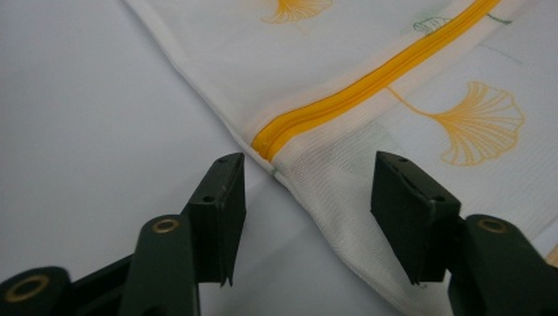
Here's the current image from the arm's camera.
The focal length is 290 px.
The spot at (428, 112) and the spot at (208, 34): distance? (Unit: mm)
127
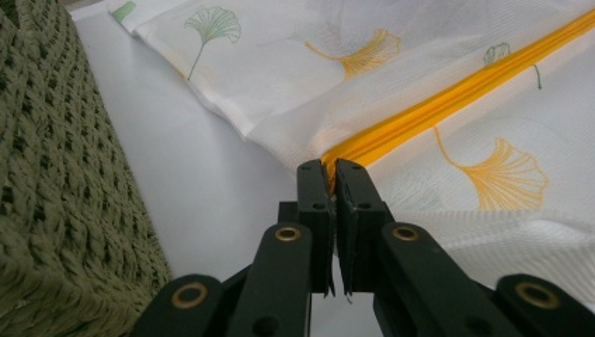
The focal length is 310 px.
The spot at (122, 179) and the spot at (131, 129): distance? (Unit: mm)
67
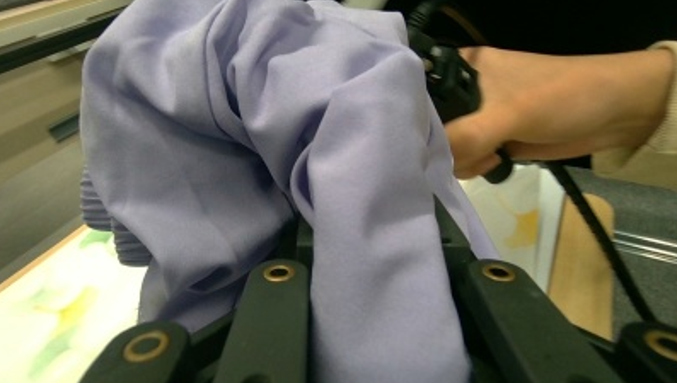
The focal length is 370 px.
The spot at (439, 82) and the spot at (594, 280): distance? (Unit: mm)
268
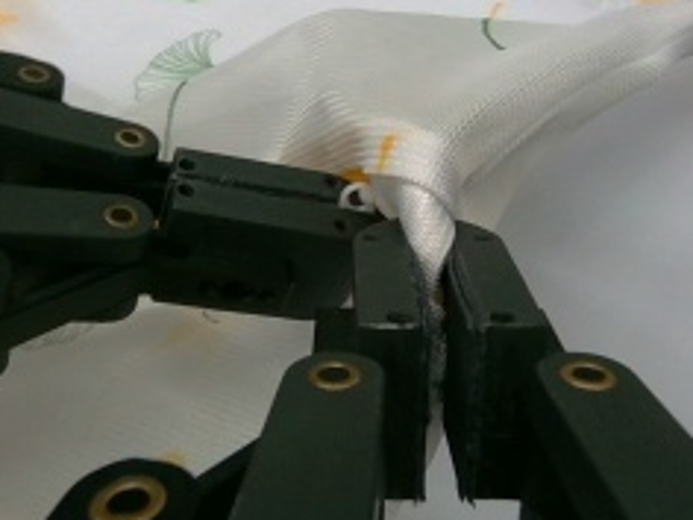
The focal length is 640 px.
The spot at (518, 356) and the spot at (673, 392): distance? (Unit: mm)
121
